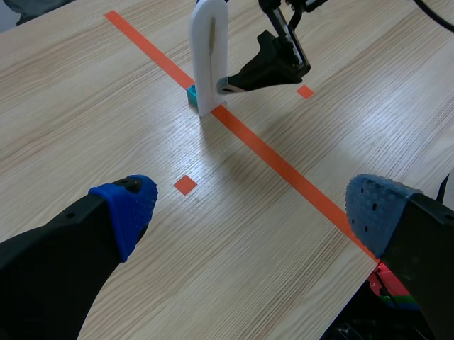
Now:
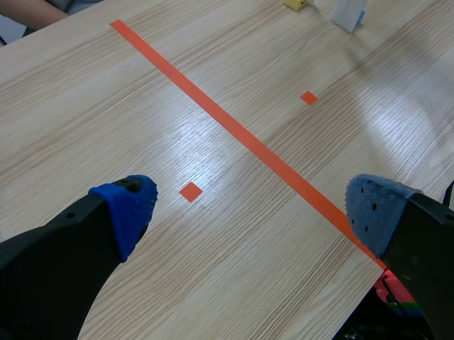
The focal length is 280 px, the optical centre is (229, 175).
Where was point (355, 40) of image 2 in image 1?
[353, 33]
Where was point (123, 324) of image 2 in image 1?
[116, 316]
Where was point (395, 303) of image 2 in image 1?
[388, 297]
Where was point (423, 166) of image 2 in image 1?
[418, 160]
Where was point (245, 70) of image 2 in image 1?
[241, 63]
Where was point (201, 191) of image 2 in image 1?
[195, 184]
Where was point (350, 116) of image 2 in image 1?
[346, 110]
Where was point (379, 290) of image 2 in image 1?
[372, 284]
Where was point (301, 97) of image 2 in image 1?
[297, 91]
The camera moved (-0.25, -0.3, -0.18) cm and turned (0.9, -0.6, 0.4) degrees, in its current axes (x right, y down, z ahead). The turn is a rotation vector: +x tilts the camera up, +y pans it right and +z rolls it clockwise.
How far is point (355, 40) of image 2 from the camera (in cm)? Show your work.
Same point in image 1: (353, 33)
Lens distortion: small
Corrected for the turn = (353, 33) rotated by (-0.9, 0.6, -0.4) degrees = (355, 37)
Disparity in y = 37 − 40 = -3 px, too small to triangulate
Estimated depth ≈ 45.1 cm
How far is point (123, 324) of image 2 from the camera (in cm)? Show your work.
Same point in image 1: (116, 316)
Lens distortion: small
Corrected for the turn = (116, 316) rotated by (-0.9, 0.6, -0.4) degrees = (120, 322)
Disparity in x = 120 − 123 = -3 px, too small to triangulate
Estimated depth ≈ 27.0 cm
